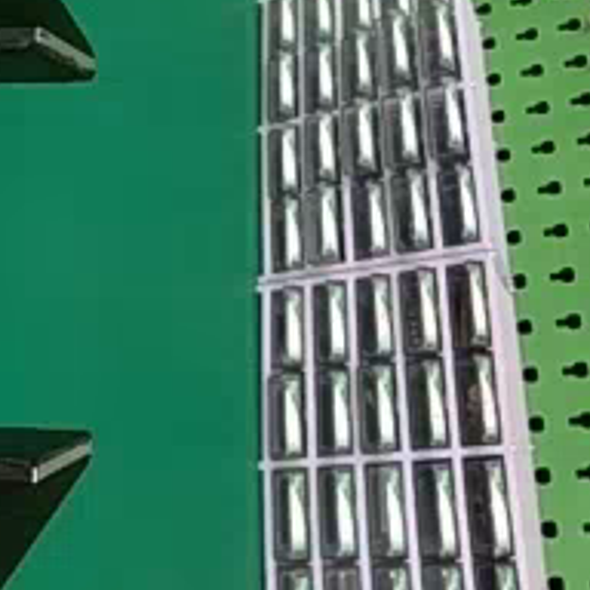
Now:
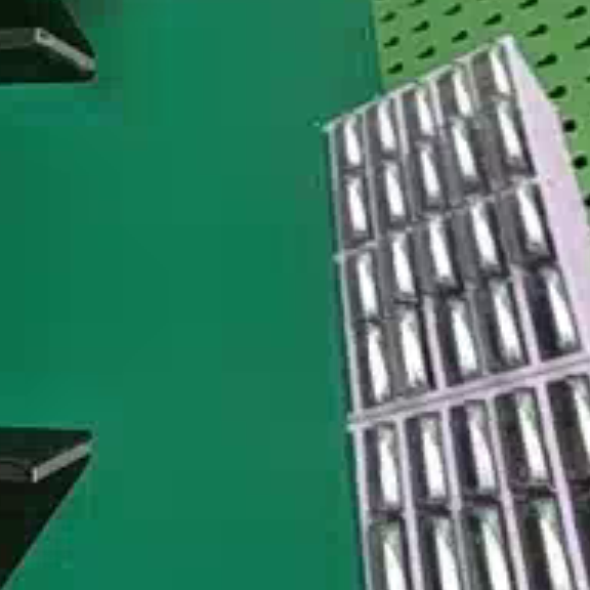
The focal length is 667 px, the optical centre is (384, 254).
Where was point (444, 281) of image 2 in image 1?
[364, 164]
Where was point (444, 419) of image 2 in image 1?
[349, 288]
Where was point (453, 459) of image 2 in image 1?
[355, 323]
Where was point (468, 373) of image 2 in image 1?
[377, 250]
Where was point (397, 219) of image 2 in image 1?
[325, 101]
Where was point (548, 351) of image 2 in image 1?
[451, 239]
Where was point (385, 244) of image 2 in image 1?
[311, 123]
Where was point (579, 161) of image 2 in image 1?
[492, 77]
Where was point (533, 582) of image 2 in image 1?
[414, 429]
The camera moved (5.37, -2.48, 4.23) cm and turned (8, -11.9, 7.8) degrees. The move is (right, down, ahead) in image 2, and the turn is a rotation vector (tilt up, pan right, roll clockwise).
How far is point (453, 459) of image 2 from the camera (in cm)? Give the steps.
Same point in image 1: (355, 323)
Lens distortion: small
With the camera's turn undone = (355, 323) rotated by (-8, 11.9, -7.8) degrees = (512, 415)
Parallax in x = 512 - 453 = 59 px
Pixels from centre = 512 - 384 = 128 px
Depth = (focal length * move right - pixels from centre * move ahead) / parallax = (667 * 5.37 - 128 * 4.23) / 59 = (3581.79 - 541.44) / 59 = 3040.35 / 59 = 51.5 cm
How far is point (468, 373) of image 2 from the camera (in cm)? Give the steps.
Same point in image 1: (377, 250)
Lens distortion: small
With the camera's turn undone = (377, 250) rotated by (-8, 11.9, -7.8) degrees = (524, 336)
Parallax in x = 524 - 468 = 56 px
Pixels from centre = 524 - 384 = 140 px
Depth = (focal length * move right - pixels from centre * move ahead) / parallax = (667 * 5.37 - 140 * 4.23) / 56 = (3581.79 - 592.2) / 56 = 2989.59 / 56 = 53.4 cm
